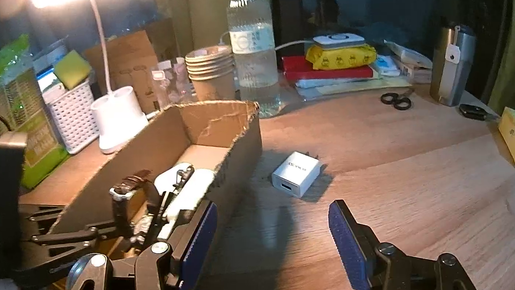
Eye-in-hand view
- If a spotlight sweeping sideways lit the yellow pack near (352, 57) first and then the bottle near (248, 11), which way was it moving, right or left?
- left
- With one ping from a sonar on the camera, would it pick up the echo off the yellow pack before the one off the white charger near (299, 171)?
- no
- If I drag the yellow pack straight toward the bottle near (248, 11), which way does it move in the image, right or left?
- left
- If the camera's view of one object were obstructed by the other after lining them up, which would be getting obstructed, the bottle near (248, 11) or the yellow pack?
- the yellow pack
